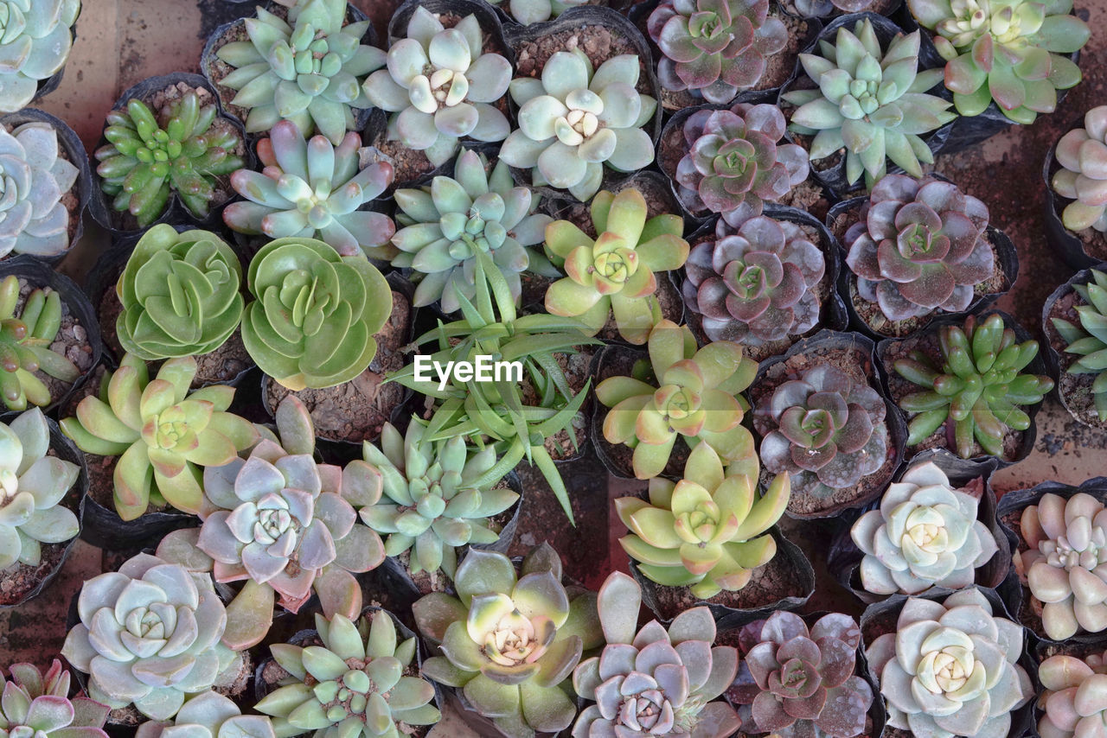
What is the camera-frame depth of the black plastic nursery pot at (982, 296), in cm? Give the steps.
Edge pixels: (840, 263), (1018, 263)
Real size parallel to the image plane ≈ 9.2 cm
Size in pixels = 1018 − 840 = 178 px
Focal length ≈ 2110 px
Distance from the camera = focal length × real size / size in pixels = 2110 × 9.2 / 178 = 109.1 cm
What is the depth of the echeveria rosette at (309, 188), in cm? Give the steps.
Edge pixels: (233, 189), (392, 221)
Real size parallel to the image plane ≈ 8.1 cm
Size in pixels = √((392 − 233)² + (221 − 189)²) = 162 px
Distance from the camera = focal length × real size / size in pixels = 2110 × 8.1 / 162 = 105.5 cm
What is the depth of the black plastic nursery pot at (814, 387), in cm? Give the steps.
Edge pixels: (827, 329), (827, 517)
Real size parallel to the image plane ≈ 9.6 cm
Size in pixels = 517 − 329 = 188 px
Distance from the camera = focal length × real size / size in pixels = 2110 × 9.6 / 188 = 107.7 cm
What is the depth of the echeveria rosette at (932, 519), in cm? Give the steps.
Edge pixels: (850, 535), (993, 535)
Real size parallel to the image plane ≈ 7.1 cm
Size in pixels = 993 − 850 = 143 px
Distance from the camera = focal length × real size / size in pixels = 2110 × 7.1 / 143 = 104.8 cm
